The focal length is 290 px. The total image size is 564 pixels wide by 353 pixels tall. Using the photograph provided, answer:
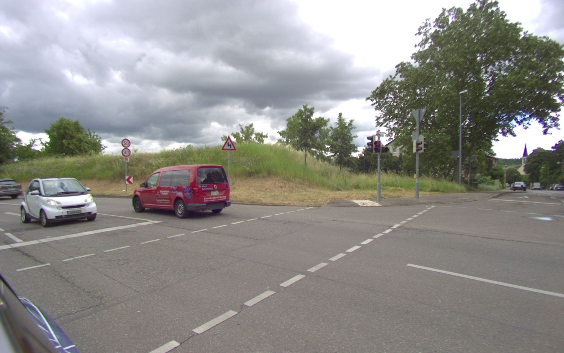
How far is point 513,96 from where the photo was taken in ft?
83.0

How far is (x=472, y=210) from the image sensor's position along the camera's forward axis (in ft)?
35.4

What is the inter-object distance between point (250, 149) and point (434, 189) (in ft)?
40.5

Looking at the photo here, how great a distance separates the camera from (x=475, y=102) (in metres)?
28.5

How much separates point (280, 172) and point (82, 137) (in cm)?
3434

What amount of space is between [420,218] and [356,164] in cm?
1701

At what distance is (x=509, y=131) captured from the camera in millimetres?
32243

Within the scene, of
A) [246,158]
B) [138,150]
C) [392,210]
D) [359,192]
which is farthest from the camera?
[138,150]

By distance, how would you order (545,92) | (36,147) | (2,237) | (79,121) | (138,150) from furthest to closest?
(79,121) > (36,147) > (138,150) > (545,92) > (2,237)

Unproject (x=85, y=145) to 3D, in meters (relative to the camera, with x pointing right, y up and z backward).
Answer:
(-26.36, 3.99, -40.15)

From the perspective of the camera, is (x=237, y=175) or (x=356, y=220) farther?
(x=237, y=175)

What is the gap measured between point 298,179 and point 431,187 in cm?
803

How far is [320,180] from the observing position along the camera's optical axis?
1906 cm

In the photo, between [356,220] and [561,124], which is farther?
[561,124]

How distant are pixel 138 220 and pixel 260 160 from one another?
11.3 meters

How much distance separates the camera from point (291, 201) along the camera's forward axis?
13.4 m

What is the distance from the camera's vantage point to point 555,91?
2313 centimetres

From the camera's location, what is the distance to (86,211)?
9.87 meters

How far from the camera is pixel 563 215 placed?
9.44 m

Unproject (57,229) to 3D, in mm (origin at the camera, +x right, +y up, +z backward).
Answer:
(-6420, -1514, -8531)

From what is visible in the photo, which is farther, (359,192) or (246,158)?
(246,158)

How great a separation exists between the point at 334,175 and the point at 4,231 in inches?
713

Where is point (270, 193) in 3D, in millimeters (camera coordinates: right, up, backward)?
(-366, -981, -16195)
